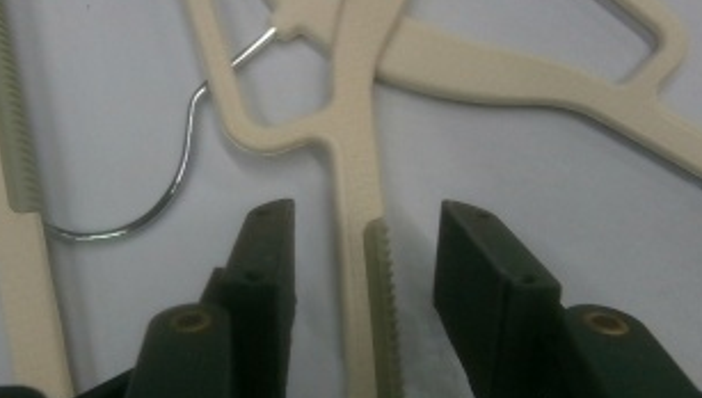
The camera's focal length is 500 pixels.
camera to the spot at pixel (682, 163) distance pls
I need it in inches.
4.9
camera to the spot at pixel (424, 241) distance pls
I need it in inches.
4.7
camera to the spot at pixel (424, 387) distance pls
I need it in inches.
4.4
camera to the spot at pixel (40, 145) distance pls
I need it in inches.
4.8
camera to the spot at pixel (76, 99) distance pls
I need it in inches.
5.0
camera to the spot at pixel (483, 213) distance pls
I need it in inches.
3.6
